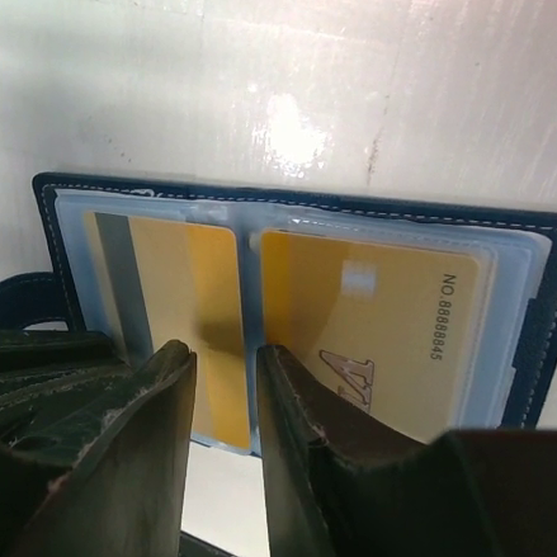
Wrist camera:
- If the camera turned toward the card holder @ (556, 244) and badly overshot, from which edge of the view would the card holder @ (556, 244) leave, left or right? Answer in JSON.
- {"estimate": "left"}
- Moving sideways at a steady speed, the gold card @ (378, 319) would exit the picture quickest by heading which way, left or right? Answer in JSON.
- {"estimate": "right"}
- From the camera's view, does the gold card @ (378, 319) add to the count of things on the gripper's left side? Answer in JSON.
- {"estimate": "no"}
